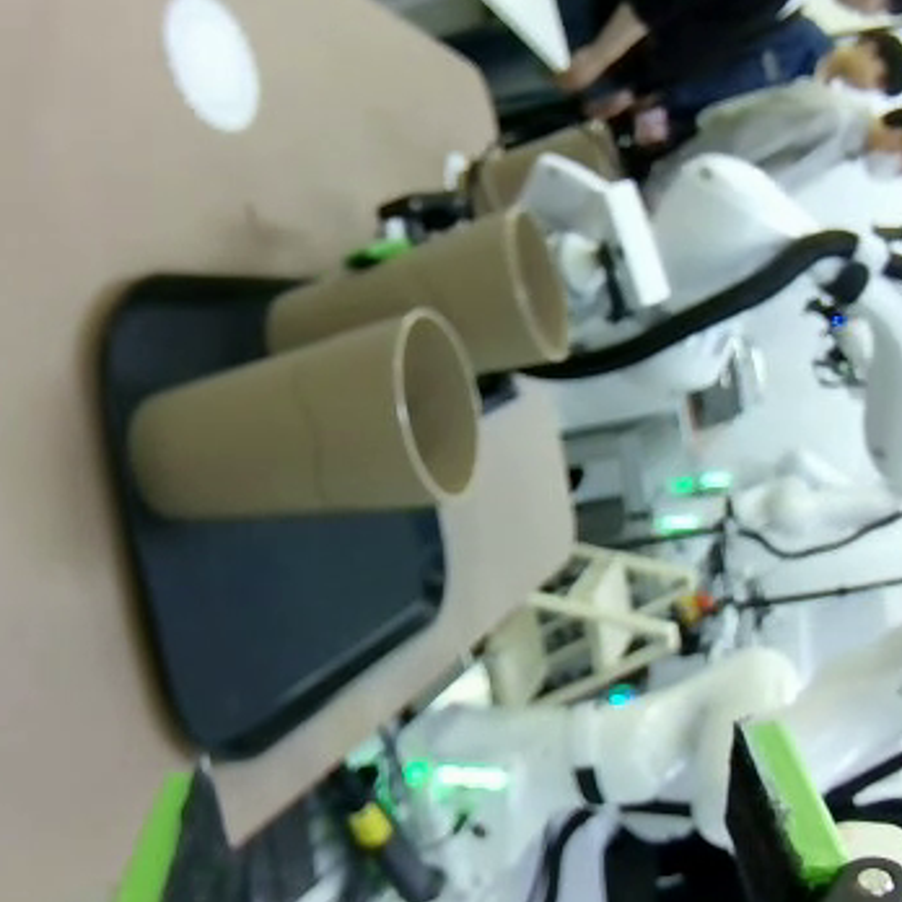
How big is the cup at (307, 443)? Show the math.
Actual span ≈ 17.1 cm
Edge pixels: (143, 495), (474, 391)
Span in pixels = √((474 − 143)² + (495 − 391)²) = 347 px
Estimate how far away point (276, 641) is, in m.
0.55
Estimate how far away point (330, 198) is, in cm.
69.0
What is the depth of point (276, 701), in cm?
53.7
